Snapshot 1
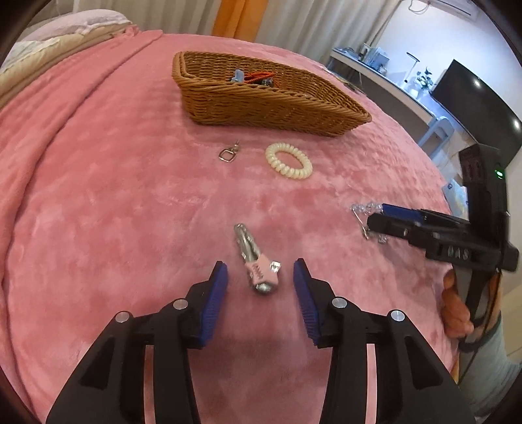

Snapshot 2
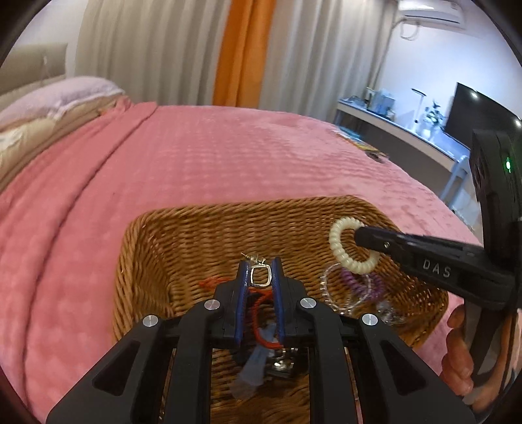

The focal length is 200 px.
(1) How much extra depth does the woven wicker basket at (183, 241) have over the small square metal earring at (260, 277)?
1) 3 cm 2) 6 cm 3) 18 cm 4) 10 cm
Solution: 2)
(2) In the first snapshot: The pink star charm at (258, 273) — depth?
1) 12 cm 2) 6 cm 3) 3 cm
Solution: 1)
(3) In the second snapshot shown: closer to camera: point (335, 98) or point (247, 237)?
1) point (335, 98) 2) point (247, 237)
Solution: 2)
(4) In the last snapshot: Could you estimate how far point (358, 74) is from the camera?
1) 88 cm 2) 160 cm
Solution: 2)
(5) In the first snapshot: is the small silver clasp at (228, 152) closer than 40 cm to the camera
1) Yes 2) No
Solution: 1)
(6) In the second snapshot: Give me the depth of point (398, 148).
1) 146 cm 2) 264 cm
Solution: 1)
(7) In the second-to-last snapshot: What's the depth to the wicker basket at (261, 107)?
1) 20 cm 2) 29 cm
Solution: 1)
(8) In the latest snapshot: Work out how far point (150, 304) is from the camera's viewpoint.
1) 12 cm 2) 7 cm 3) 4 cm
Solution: 1)
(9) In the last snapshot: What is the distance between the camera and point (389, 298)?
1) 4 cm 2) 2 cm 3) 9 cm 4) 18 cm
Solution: 4)
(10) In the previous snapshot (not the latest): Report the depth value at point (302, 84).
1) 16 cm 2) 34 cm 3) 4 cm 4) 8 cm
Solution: 2)
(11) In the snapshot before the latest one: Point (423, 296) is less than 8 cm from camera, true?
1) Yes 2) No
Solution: 2)
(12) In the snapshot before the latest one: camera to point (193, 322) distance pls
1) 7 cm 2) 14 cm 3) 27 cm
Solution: 1)
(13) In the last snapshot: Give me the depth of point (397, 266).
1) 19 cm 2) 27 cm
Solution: 1)
